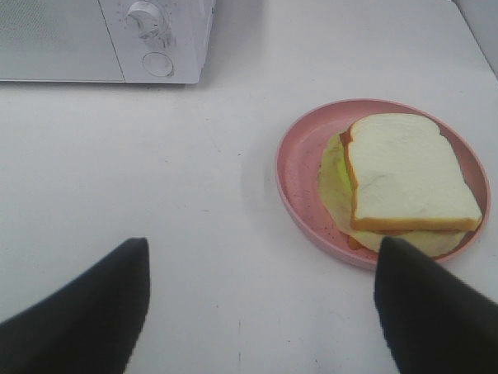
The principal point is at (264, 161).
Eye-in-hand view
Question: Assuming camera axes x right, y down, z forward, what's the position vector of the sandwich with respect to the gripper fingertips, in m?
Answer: (0.117, -0.015, 0.261)

